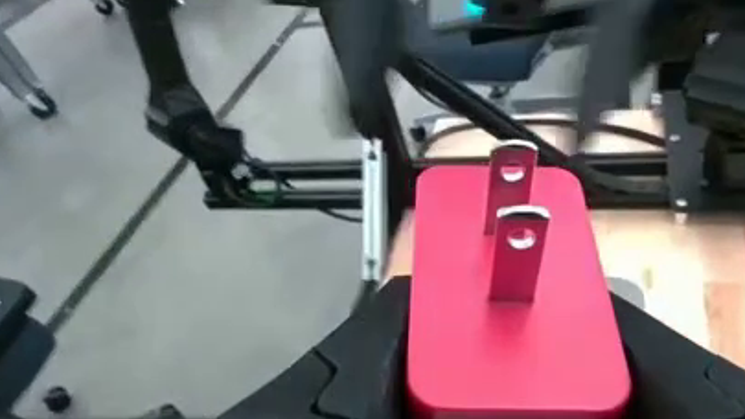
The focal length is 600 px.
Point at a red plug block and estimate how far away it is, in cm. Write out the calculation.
Pixel: (506, 318)
Opposite edges: (409, 336), (618, 336)
Size in pixels = 618 - 409 = 209 px
Real size ≈ 2.9 cm
Distance from the camera = focal length · real size / size in pixels = 600 · 2.9 / 209 = 8.3 cm
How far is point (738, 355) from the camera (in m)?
0.51
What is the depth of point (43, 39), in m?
3.92
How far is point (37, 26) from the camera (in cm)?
412.5
